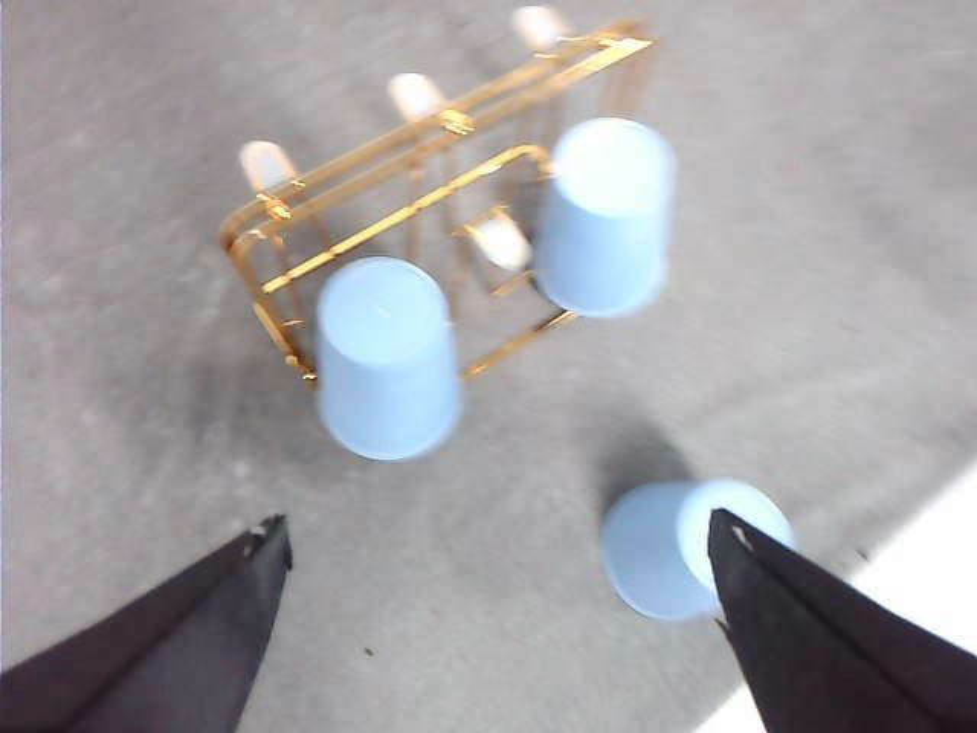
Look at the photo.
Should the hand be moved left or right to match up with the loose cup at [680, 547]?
right
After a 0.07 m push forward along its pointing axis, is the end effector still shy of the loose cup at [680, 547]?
yes
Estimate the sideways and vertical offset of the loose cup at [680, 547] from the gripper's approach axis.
right 0.079 m, down 0.113 m
